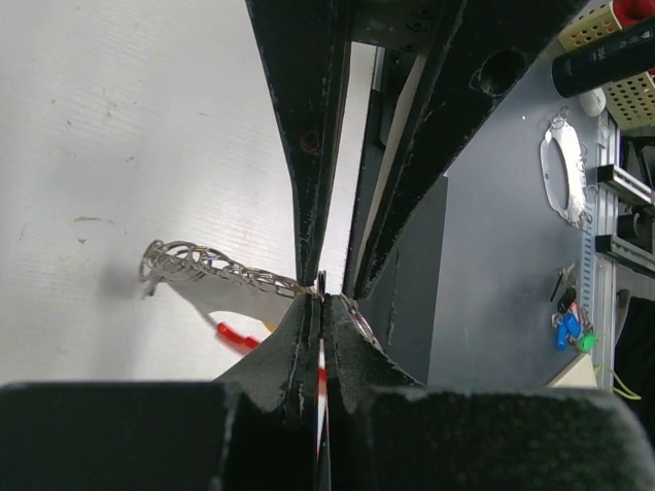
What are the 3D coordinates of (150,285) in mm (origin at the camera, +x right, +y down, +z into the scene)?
(-127, 29, 320)

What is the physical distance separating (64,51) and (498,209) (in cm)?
51.5

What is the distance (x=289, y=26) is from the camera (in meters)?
0.088

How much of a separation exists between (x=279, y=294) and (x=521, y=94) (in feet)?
2.028

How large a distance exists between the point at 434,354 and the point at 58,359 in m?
0.373

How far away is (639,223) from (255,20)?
0.965 metres

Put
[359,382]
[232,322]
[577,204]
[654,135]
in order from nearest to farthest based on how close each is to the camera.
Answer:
[359,382] < [232,322] < [577,204] < [654,135]

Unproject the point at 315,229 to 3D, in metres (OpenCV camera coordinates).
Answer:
(-0.003, -0.005, 0.125)

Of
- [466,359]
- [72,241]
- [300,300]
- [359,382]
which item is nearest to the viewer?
[359,382]

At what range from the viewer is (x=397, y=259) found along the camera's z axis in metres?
0.488

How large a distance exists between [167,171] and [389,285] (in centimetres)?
25.2

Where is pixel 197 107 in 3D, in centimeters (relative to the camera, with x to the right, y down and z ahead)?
(-10.9, -11.5, 37.4)

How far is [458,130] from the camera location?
10.0cm

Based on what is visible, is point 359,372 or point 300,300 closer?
point 359,372

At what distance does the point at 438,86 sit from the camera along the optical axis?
9.3 cm

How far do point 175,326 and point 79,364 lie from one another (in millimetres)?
70

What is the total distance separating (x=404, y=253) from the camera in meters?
0.495

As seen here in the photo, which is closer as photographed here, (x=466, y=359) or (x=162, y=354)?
(x=162, y=354)

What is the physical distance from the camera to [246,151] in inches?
15.61

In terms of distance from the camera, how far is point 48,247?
306mm

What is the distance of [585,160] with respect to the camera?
0.756 m

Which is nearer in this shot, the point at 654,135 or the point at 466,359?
the point at 466,359

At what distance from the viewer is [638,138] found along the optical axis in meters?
3.004
